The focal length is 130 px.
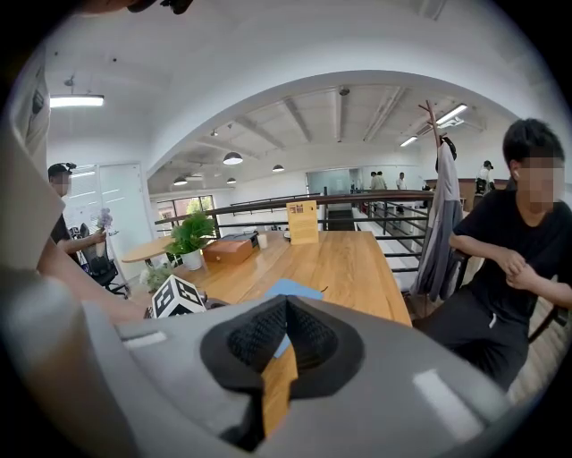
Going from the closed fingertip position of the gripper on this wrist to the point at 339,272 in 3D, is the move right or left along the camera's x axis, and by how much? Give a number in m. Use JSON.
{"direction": "right", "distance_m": 0.195}

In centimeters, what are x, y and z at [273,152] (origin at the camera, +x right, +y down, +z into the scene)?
(-67.0, -357.7, 587.7)

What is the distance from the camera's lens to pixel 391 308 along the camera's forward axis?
264 millimetres

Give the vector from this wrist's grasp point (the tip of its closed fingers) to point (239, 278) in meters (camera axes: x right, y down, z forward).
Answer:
(-0.182, 0.147, 0.386)

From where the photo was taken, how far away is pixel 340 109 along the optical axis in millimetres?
3116

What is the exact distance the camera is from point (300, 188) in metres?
6.241

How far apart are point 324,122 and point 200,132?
4.543 metres

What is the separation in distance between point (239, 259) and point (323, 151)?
633.0 centimetres

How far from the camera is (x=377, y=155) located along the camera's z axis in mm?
4987

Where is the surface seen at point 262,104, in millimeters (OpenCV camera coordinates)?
(-296, -1423, 1209)

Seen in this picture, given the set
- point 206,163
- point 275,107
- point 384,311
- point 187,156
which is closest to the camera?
point 384,311

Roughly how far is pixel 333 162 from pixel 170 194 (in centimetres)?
724.4

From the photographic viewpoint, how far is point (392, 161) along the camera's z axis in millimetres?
4880

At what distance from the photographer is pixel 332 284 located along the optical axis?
404 millimetres

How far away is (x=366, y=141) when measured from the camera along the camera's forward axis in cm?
489.1

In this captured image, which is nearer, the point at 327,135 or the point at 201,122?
the point at 201,122

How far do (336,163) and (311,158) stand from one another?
1.155 metres

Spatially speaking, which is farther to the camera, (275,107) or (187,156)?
(187,156)

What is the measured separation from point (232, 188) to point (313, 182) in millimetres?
4300

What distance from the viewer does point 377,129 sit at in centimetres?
377.8

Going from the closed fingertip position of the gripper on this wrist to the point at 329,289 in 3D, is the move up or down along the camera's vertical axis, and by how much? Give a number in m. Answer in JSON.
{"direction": "down", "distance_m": 0.138}

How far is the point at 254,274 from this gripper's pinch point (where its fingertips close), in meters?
0.449

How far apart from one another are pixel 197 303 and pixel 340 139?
269.50 inches

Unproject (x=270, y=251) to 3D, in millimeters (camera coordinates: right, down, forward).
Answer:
(-96, 131, 720)

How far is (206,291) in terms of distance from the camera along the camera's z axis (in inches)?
16.56

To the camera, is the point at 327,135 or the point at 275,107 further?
the point at 327,135

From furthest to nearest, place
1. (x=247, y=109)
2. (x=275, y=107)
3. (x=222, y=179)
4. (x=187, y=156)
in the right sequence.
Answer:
1. (x=222, y=179)
2. (x=187, y=156)
3. (x=275, y=107)
4. (x=247, y=109)
